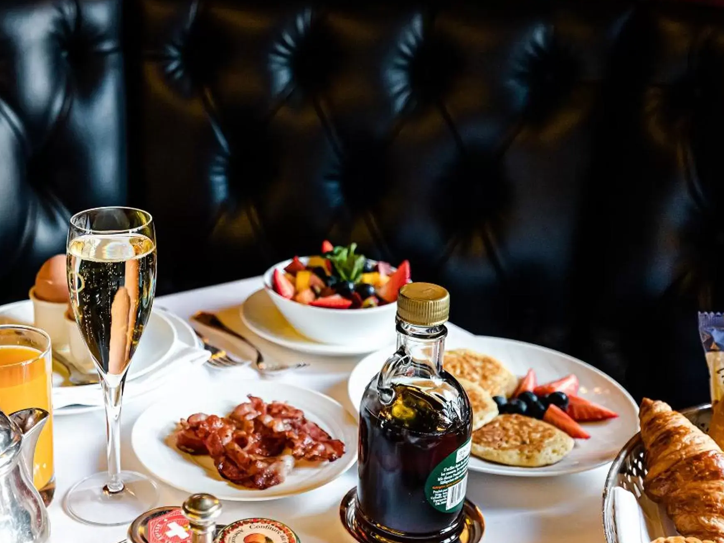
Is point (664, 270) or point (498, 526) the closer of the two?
point (498, 526)

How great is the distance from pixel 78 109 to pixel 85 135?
4cm

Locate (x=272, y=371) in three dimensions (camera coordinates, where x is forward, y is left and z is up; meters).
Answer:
(0.98, 0.09, -0.11)

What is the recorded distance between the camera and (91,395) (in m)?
0.87

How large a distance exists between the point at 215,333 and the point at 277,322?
8 cm

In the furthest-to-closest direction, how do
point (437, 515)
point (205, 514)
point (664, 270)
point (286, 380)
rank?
point (664, 270) > point (286, 380) > point (437, 515) > point (205, 514)

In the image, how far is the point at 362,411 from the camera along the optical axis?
719mm

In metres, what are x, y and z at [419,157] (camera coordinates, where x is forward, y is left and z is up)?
(1.50, -0.09, 0.18)

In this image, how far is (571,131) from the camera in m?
1.44

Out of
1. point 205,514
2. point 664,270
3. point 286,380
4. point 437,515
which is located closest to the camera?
point 205,514

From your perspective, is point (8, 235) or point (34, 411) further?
point (8, 235)

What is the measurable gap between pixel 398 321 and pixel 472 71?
86cm

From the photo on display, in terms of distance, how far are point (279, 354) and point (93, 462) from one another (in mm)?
279

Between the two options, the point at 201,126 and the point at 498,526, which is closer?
the point at 498,526

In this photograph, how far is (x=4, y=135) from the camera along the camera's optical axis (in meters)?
1.49

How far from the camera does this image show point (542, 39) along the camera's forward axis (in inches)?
56.5

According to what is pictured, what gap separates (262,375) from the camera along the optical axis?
98 cm

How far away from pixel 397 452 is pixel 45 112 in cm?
108

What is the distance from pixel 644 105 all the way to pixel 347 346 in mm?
638

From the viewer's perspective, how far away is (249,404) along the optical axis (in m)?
0.87

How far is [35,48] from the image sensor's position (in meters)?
1.49

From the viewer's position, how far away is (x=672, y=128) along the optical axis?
4.49 ft

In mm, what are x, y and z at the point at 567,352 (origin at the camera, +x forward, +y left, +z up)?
(1574, -334, -132)
